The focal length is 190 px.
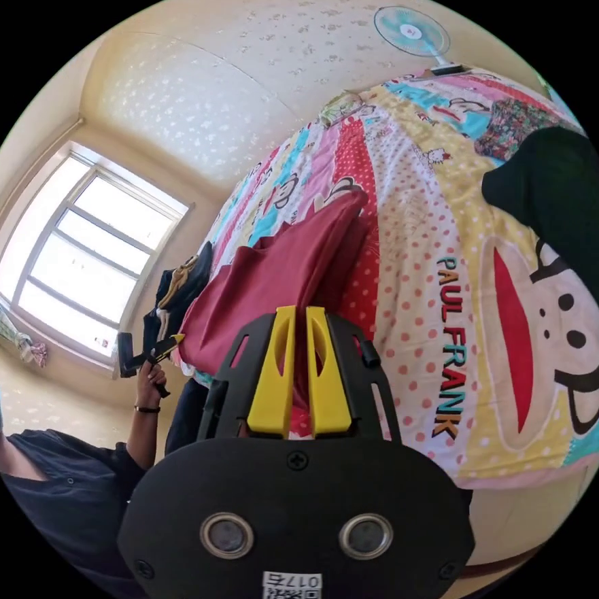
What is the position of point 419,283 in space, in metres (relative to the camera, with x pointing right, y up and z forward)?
(0.137, 0.020, 0.193)

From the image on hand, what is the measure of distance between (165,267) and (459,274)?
7.390 feet

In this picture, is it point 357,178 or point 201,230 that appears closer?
point 357,178

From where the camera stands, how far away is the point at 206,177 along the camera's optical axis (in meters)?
1.851

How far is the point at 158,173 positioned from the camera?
1.617 m

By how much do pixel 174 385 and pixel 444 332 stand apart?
7.390 ft

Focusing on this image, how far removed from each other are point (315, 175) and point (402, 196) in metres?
0.391

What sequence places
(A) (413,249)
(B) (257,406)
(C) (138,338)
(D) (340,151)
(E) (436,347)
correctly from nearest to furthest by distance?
(B) (257,406), (E) (436,347), (A) (413,249), (D) (340,151), (C) (138,338)

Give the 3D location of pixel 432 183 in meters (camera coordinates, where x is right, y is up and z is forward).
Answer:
(0.220, 0.196, 0.239)

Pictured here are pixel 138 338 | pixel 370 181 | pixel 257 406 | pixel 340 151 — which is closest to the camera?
pixel 257 406

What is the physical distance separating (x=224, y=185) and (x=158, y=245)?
1.045 m

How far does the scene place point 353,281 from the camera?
0.863 ft

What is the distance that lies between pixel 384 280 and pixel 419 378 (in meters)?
0.128

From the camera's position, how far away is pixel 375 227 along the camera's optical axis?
28.5 centimetres

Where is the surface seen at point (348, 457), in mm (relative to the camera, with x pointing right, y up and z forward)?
(14, -44, 41)

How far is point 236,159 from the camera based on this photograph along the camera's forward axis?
159.8 centimetres

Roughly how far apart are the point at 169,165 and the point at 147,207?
1.894 feet

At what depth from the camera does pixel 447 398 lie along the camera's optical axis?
125 millimetres

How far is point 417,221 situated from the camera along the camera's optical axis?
0.763 feet

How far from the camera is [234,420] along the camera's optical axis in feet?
0.185

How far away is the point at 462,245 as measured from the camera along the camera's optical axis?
17.4 cm

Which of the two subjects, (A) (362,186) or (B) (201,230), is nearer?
(A) (362,186)

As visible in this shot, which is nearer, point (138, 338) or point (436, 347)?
point (436, 347)
